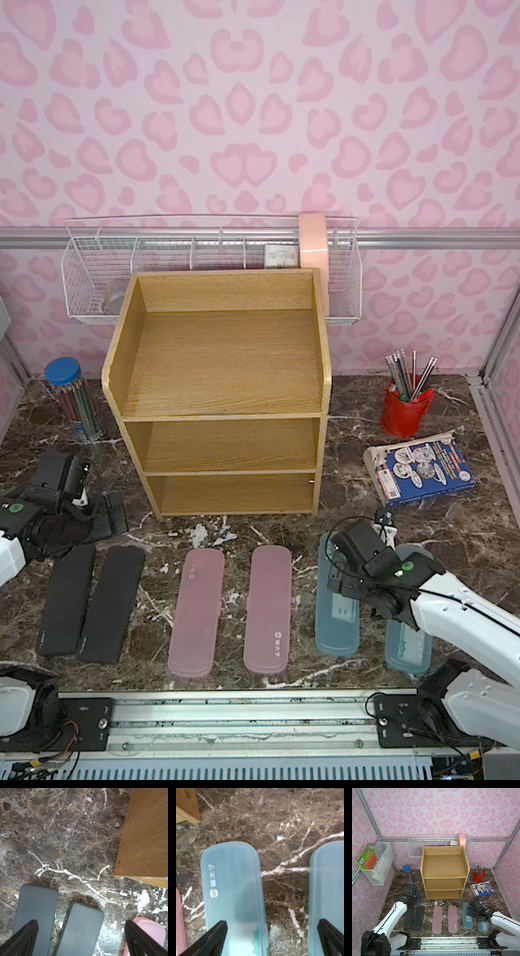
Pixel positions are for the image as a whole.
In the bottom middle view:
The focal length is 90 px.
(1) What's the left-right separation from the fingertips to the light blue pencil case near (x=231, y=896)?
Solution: 5.7 centimeters left.
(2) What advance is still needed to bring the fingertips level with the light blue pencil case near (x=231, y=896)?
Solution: 3.7 centimeters.
